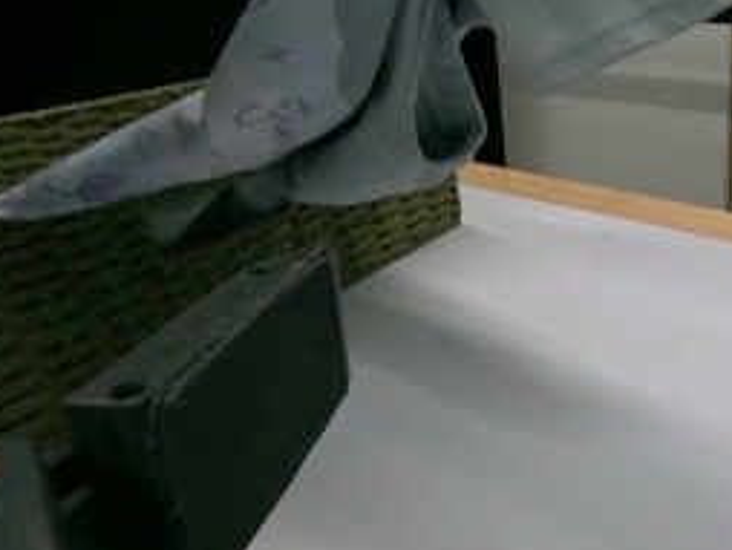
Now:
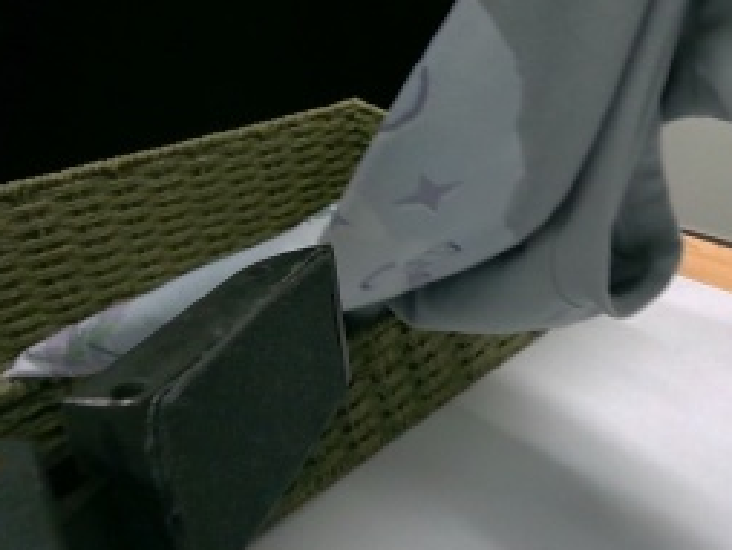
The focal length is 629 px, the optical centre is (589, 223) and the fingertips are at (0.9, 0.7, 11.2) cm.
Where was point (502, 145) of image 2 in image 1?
[325, 27]
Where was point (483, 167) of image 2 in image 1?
[313, 40]
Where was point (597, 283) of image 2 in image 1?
[411, 139]
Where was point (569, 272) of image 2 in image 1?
[391, 133]
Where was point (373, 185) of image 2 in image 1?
[240, 46]
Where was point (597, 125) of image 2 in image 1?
[391, 19]
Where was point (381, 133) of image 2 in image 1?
[245, 14]
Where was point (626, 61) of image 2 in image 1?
out of view
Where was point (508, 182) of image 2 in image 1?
[334, 55]
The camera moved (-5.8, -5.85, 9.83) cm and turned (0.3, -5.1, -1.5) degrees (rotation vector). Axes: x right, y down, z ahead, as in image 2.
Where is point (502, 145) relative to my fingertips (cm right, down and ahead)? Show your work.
Match in image 1: (325, 27)
Lens distortion: small
Corrected for the turn = (325, 27) rotated by (-0.3, 5.1, 1.5) degrees = (394, 31)
Parallax in y = 31 - 145 = -114 px
Pixels from centre = 31 - 223 = -192 px
Depth = (focal length * move down - pixels from centre * move ahead) / parallax = (629 * (-5.85) - (-192) * 9.83) / (-114) = (-3679.65 - (-1887.36)) / (-114) = -1792.29 / (-114) = 15.7 cm
Right of the camera = (x - centre x) * depth / focal length = (502 - 589) * 15.7 / 629 = -2.2 cm
Down from the camera = (y - centre y) * depth / focal length = (145 - 223) * 15.7 / 629 = -1.9 cm
Offset = (right, down, depth) - fingertips = (-2.2, -1.9, 15.7) - (0.9, 0.7, 11.2) = (-3.1, -2.6, 4.5) cm
Between the fingers? no
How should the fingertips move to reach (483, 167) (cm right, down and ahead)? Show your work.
Match in image 1: (313, 40)
Lens distortion: small
Corrected for the turn = (313, 40) rotated by (-0.3, 5.1, 1.5) degrees = (382, 43)
Parallax in y = 43 - 167 = -124 px
Pixels from centre = 43 - 223 = -180 px
Depth = (focal length * move down - pixels from centre * move ahead) / parallax = (629 * (-5.85) - (-180) * 9.83) / (-124) = (-3679.65 - (-1769.4)) / (-124) = -1910.25 / (-124) = 15.4 cm
Right of the camera = (x - centre x) * depth / focal length = (483 - 589) * 15.4 / 629 = -2.6 cm
Down from the camera = (y - centre y) * depth / focal length = (167 - 223) * 15.4 / 629 = -1.4 cm
Offset = (right, down, depth) - fingertips = (-2.6, -1.4, 15.4) - (0.9, 0.7, 11.2) = (-3.5, -2.1, 4.2) cm
Between the fingers? no
